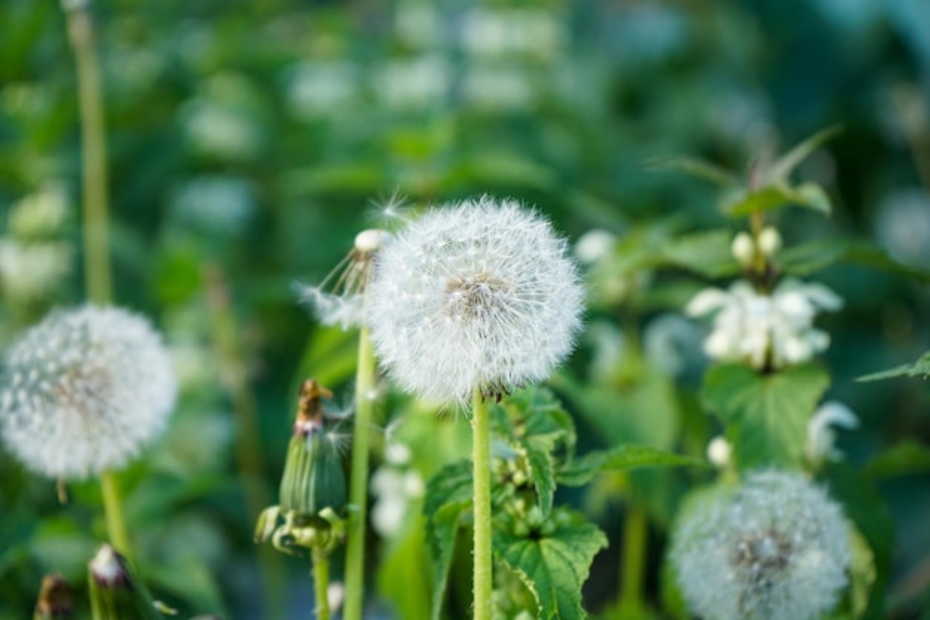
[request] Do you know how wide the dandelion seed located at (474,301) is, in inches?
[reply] 1.7in
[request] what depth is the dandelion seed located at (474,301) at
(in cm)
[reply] 35.7cm
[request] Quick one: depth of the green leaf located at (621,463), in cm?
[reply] 39.3cm
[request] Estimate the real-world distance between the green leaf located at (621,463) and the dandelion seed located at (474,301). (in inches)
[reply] 2.4in
